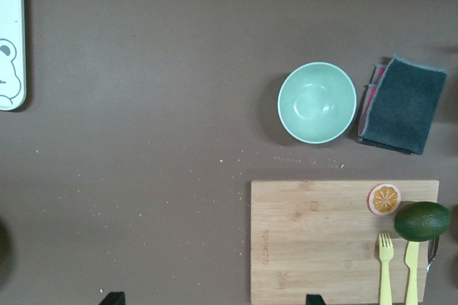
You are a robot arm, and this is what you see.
Query: I need to line up with the wooden cutting board at pixel (314, 228). How far sideways?
Result: Right by 14.9 cm.
Query: How far forward of the tool tip is the wooden cutting board at pixel (314, 228), along the tool axis?
Result: 37.5 cm.
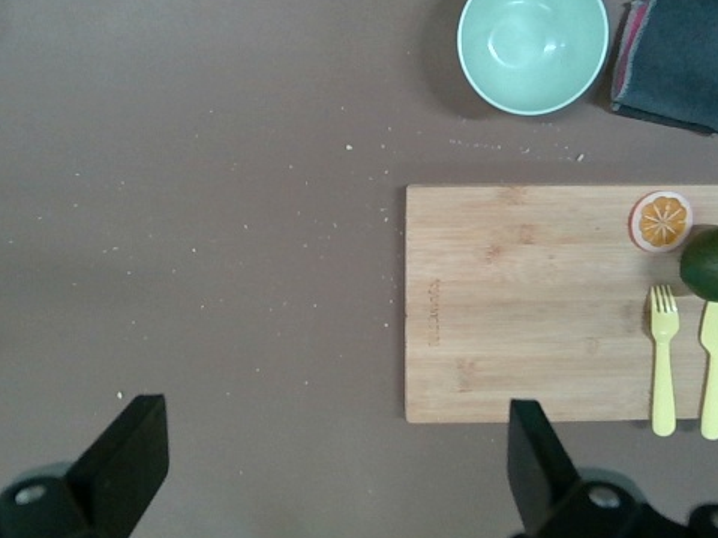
Query: I need to line up with the wooden cutting board at pixel (529, 280). How far sideways?
Result: Right by 15.3 cm.
Query: How far forward of the tool tip is the wooden cutting board at pixel (529, 280), along the tool axis?
Result: 37.1 cm.
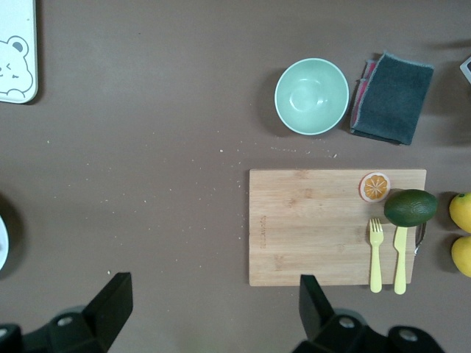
Query: I need to line up with the wooden cutting board at pixel (310, 216). How far sideways?
Result: Right by 15.3 cm.
Query: How far forward of the tool tip is the wooden cutting board at pixel (310, 216), along the tool axis?
Result: 37.1 cm.
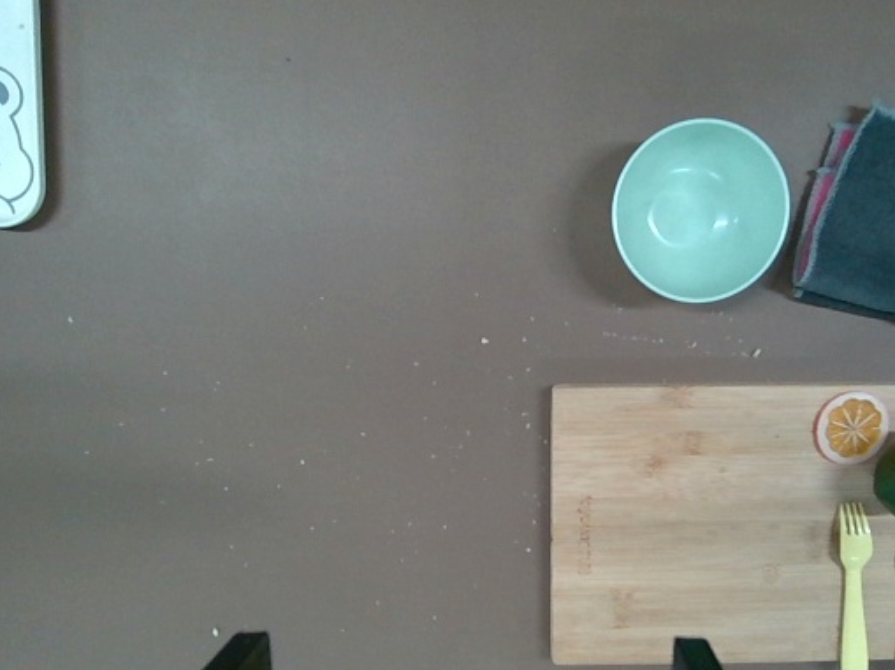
Query: I need to line up with the wooden cutting board at pixel (697, 495). How far sideways?
Result: Right by 15.2 cm.
Query: How far forward of the tool tip is the wooden cutting board at pixel (697, 495), along the tool axis?
Result: 37.0 cm.
